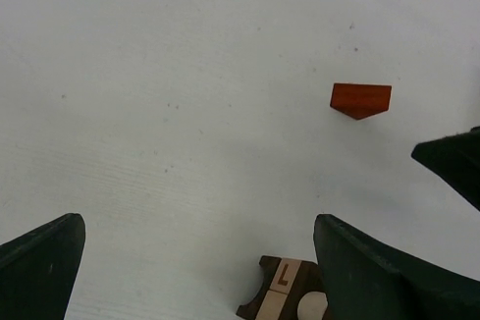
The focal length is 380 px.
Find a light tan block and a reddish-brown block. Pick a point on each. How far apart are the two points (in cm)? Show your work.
Light tan block: at (287, 268), depth ≈ 31.8 cm
Reddish-brown block: at (359, 101), depth ≈ 41.0 cm
Offset across the image ≈ 18.4 cm
Depth offset = 41.0 - 31.8 = 9.2 cm
Distance = √(offset across the image² + depth offset²) = √(18.4² + 9.2²) = 20.6 cm
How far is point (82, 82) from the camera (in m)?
0.312
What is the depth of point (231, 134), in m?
0.363
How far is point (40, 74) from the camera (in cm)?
30.0
